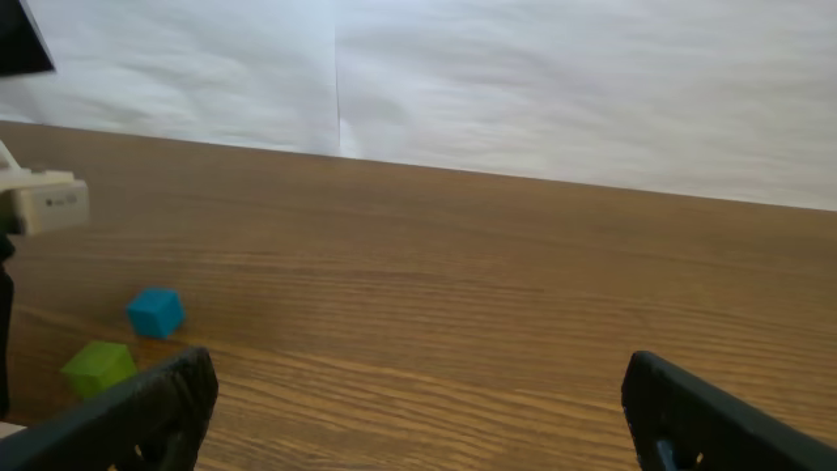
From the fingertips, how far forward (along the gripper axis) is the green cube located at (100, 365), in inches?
4.9
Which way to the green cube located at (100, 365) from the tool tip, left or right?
left
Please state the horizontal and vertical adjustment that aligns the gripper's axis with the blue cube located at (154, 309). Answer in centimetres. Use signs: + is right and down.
(-20.2, 12.5)
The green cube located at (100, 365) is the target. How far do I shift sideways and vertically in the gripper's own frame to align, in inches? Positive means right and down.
(-8.1, 4.9)
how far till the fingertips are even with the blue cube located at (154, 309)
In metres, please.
0.182
